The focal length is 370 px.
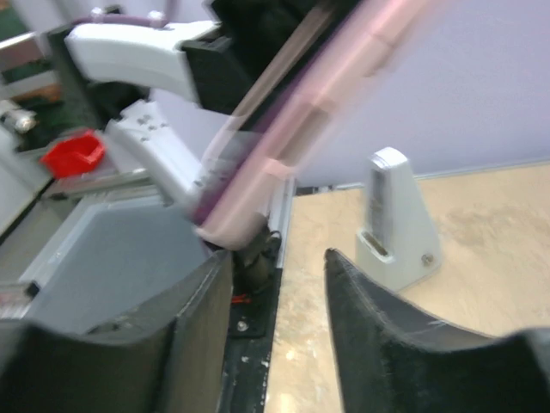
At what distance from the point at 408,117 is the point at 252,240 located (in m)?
0.40

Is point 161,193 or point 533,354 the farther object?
point 161,193

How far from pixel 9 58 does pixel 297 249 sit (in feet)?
3.06

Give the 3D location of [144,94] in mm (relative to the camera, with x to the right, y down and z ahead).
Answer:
(-165, -142, 476)

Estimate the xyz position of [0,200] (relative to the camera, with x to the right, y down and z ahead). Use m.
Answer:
(-1.915, -0.045, 2.602)

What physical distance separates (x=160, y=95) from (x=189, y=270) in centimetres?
35.3

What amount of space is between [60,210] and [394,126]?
105.0 cm

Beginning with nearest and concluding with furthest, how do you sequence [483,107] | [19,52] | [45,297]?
[483,107], [45,297], [19,52]

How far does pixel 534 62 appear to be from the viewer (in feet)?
2.01

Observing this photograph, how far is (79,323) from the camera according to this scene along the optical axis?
0.66 m

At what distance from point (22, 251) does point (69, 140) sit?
5.345 feet

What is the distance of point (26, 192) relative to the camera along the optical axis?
2.80 m

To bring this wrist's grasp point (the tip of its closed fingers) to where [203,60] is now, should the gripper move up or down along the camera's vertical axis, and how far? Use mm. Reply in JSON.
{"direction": "up", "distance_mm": 142}

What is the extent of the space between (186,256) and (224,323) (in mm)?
615

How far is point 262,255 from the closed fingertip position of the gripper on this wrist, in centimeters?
43.5

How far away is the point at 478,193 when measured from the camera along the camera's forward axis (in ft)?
2.10

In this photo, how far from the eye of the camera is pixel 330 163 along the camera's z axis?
79.2 centimetres

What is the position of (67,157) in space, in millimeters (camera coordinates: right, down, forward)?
(-683, -159, 1231)

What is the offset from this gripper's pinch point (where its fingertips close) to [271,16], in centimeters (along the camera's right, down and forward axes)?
(-0.3, -15.0, 9.3)

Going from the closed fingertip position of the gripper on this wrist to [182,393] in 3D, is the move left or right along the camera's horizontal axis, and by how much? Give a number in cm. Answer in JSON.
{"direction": "left", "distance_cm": 1.7}

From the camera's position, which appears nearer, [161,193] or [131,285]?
[131,285]

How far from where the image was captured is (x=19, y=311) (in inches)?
28.36

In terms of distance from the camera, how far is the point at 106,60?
1.271ft

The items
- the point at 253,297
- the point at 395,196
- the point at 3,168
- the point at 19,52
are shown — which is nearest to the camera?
the point at 395,196

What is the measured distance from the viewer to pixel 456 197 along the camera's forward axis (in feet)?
2.12

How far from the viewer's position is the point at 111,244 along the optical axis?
0.81 meters

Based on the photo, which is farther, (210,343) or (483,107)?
(483,107)
